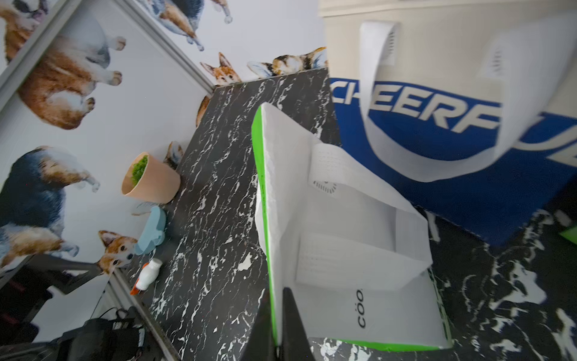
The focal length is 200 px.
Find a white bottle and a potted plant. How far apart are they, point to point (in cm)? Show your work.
White bottle: at (149, 272), depth ≈ 53.7 cm
Potted plant: at (151, 183), depth ≈ 58.9 cm
Difference in the image plane ≈ 22.3 cm
Depth difference = 58.9 − 53.7 = 5.2 cm
Distance = √(difference in the image plane² + depth difference²) = √(22.3² + 5.2²) = 22.9 cm
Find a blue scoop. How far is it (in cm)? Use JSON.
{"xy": [151, 238], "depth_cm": 59.7}
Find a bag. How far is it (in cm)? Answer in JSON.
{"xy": [475, 158], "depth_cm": 16.3}
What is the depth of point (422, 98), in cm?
16.8
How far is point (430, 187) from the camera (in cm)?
22.9
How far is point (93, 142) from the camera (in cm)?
60.8
